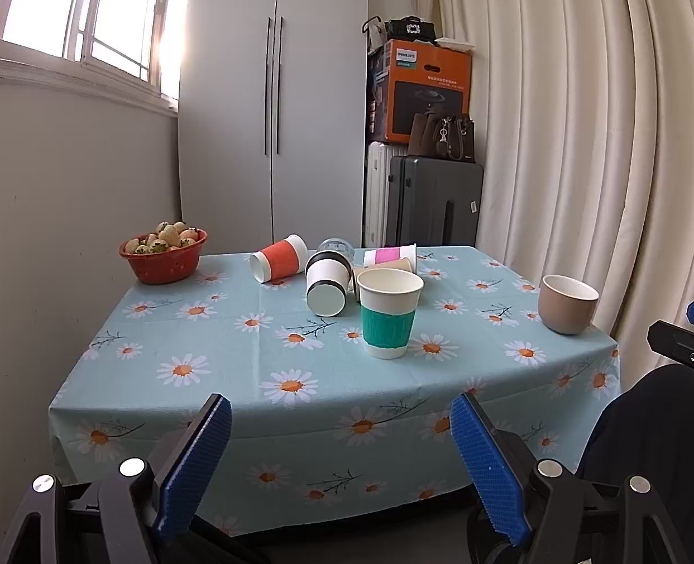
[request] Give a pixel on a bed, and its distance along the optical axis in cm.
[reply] Bed not found.
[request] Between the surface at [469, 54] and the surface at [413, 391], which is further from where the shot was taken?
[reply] surface at [469, 54]
